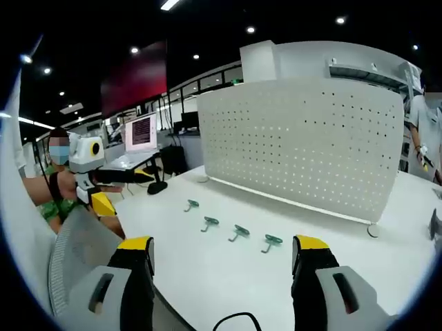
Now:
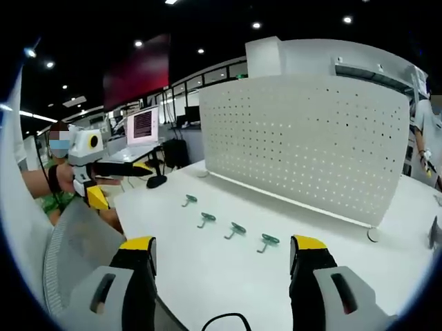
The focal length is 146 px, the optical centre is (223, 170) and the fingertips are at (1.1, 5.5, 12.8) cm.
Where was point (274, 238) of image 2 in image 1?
[277, 239]
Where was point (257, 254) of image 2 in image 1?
[261, 255]
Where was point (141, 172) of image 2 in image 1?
[143, 178]
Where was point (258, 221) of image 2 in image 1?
[261, 222]
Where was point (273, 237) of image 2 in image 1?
[276, 237]
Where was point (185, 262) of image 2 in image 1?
[190, 266]
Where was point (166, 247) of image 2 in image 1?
[169, 252]
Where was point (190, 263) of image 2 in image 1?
[195, 266]
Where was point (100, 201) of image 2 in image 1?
[106, 207]
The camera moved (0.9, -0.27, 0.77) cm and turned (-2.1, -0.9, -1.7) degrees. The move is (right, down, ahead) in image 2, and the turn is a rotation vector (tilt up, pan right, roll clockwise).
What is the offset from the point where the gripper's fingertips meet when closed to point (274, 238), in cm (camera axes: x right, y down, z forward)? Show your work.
In image 1: (277, 239)
Lens distortion: too large to triangulate
Estimated depth ≈ 28.1 cm
Right of the camera ≈ 11.3 cm
Down from the camera ≈ 15.0 cm
From the fingertips = (right, down, depth) - fingertips = (11.3, 15.0, 28.1) - (1.1, 5.5, 12.8) = (10.2, 9.5, 15.3) cm
Between the fingers? no
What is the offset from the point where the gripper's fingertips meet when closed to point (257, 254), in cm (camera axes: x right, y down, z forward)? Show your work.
In image 1: (261, 255)
Lens distortion: too large to triangulate
Estimated depth ≈ 26.3 cm
Right of the camera ≈ 7.3 cm
Down from the camera ≈ 17.6 cm
From the fingertips = (right, down, depth) - fingertips = (7.3, 17.6, 26.3) - (1.1, 5.5, 12.8) = (6.2, 12.1, 13.5) cm
Between the fingers? no
